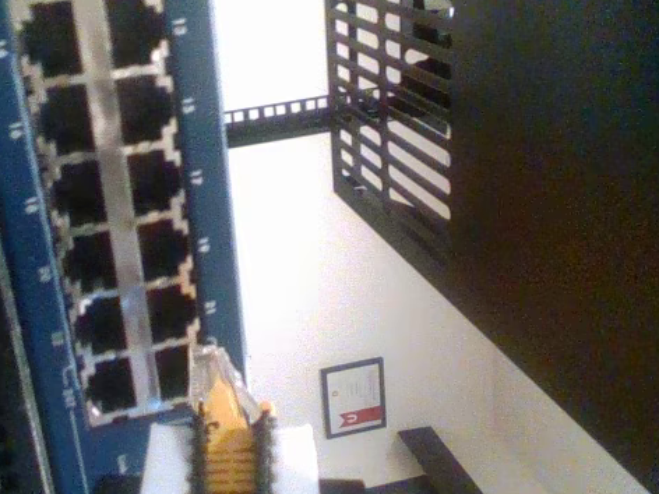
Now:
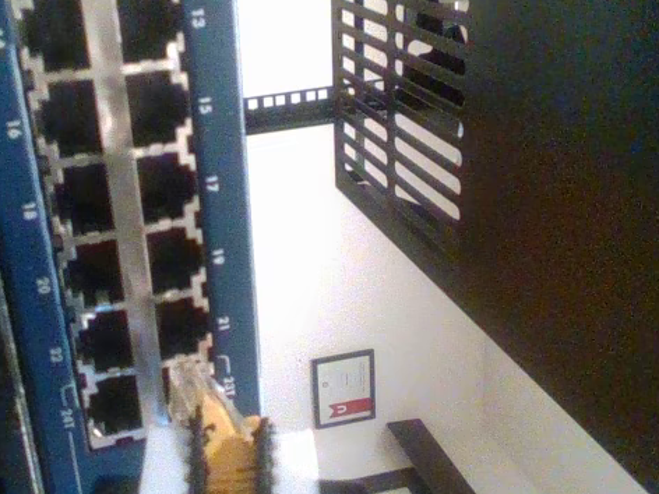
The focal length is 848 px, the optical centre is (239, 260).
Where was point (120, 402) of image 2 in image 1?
[116, 382]
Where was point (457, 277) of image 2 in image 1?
[450, 275]
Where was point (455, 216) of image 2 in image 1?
[447, 217]
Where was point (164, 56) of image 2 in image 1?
[149, 62]
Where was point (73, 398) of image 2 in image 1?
[73, 378]
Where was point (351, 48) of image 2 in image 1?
[345, 56]
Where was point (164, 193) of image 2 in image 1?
[152, 187]
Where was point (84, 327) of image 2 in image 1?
[81, 312]
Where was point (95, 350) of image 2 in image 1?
[92, 334]
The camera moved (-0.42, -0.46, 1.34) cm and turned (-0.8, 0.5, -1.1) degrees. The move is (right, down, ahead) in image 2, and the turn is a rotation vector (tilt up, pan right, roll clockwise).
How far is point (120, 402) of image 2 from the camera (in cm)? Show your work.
In image 1: (116, 382)
Lens distortion: small
With the camera's turn undone = (116, 382) rotated by (0.8, -0.5, 1.1) degrees = (106, 368)
Parallax in y = 368 - 402 = -34 px
Pixels from centre = 368 - 260 = 108 px
Depth = (focal length × move down - pixels from centre × move ahead) / parallax = (848 × (-0.46) - 108 × 1.34) / (-34) = (-390.08 - 144.72) / (-34) = -534.8 / (-34) = 15.7 cm
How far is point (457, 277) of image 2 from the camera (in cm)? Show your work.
In image 1: (450, 275)
Lens distortion: small
With the camera's turn undone = (450, 275) rotated by (0.8, -0.5, 1.1) degrees = (442, 267)
Parallax in x = 442 - 457 = -15 px
Pixels from centre = 442 - 239 = 203 px
Depth = (focal length × move right - pixels from centre × move ahead) / parallax = (848 × (-0.42) - 203 × 1.34) / (-15) = (-356.16 - 272.02) / (-15) = -628.18 / (-15) = 41.9 cm
